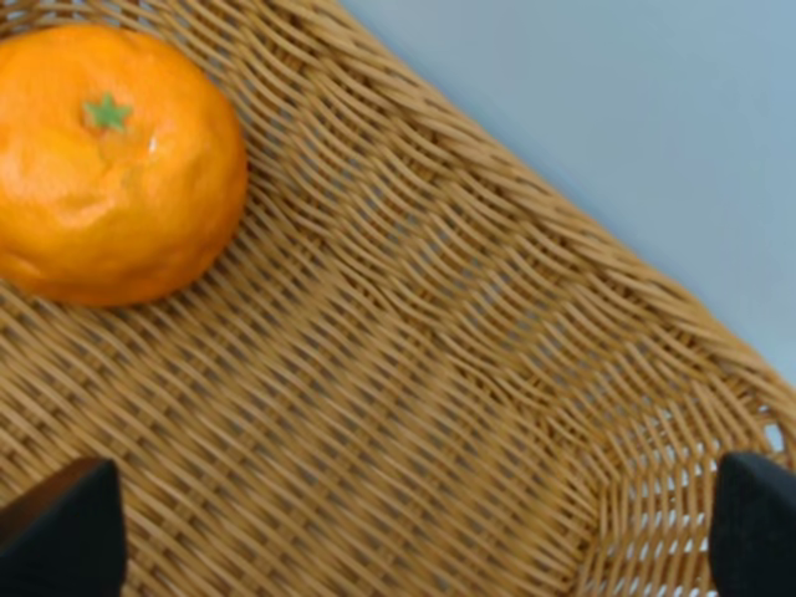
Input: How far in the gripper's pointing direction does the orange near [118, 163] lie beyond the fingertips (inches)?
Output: Approx. 3.3 inches
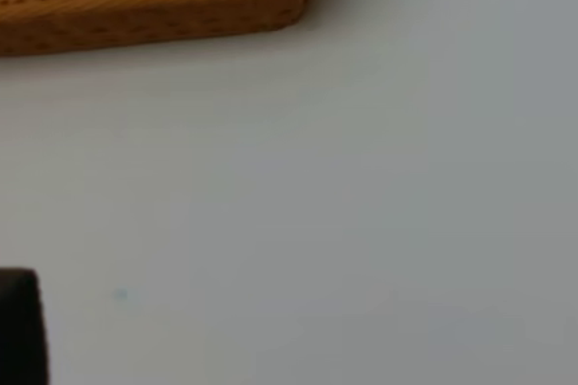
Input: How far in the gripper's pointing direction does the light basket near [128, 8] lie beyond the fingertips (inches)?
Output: Approx. 14.6 inches
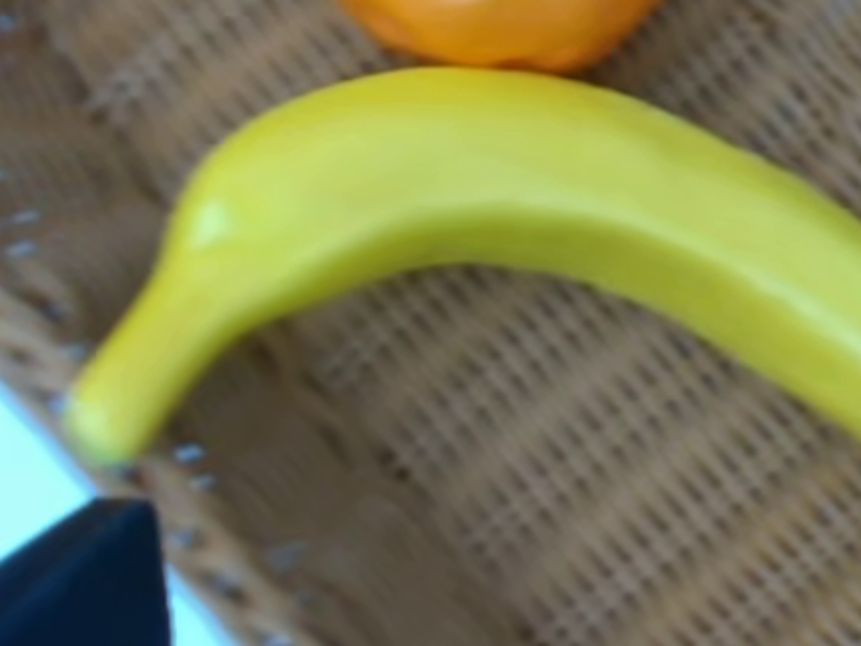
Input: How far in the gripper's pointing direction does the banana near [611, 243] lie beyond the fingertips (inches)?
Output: Approx. 4.5 inches
